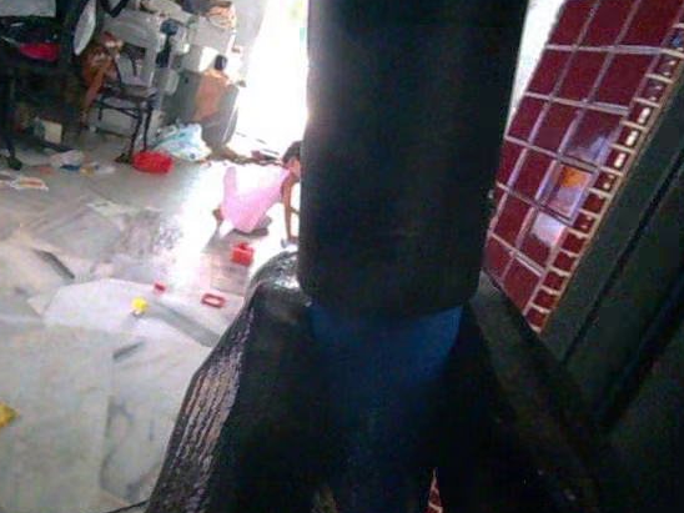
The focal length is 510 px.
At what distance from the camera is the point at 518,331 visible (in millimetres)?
70

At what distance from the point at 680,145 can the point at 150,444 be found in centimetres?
96.1

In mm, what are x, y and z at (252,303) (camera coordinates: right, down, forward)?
(-13, 7, 72)

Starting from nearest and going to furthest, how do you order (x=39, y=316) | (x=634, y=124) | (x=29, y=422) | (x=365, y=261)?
(x=365, y=261) → (x=634, y=124) → (x=29, y=422) → (x=39, y=316)

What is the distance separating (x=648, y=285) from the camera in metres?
0.42

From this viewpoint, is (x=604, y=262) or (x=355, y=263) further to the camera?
(x=604, y=262)

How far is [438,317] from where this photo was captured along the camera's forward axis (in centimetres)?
6.4

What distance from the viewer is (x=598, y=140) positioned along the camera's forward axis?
0.42 meters

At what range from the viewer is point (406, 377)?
67 mm

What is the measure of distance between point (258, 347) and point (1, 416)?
1.08 m

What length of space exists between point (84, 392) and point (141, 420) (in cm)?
13.4

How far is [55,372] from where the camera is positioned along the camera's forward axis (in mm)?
1040

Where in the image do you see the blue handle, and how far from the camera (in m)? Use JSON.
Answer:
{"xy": [383, 372], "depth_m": 0.066}

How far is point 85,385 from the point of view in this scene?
104.3 cm

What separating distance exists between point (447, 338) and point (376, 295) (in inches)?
0.52

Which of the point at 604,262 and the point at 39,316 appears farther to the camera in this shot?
the point at 39,316

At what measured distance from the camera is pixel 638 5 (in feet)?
1.30

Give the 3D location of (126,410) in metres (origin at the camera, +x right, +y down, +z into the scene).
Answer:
(-0.438, 0.313, 1.021)
